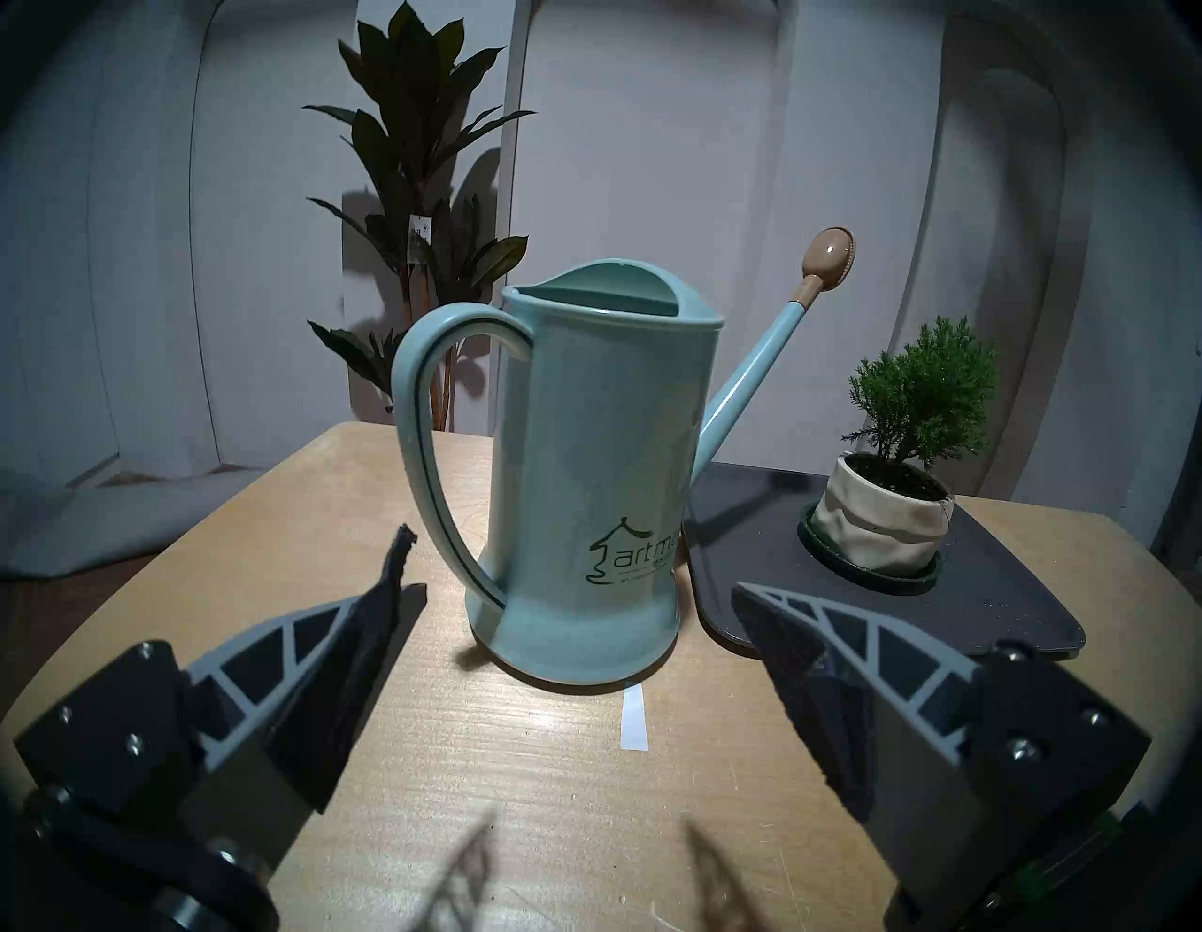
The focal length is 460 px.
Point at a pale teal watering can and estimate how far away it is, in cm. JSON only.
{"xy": [586, 456], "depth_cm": 21.5}
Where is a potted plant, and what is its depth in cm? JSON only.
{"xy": [897, 482], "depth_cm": 38.6}
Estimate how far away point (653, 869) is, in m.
0.174
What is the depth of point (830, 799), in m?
0.207
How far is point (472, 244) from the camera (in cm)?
126.9
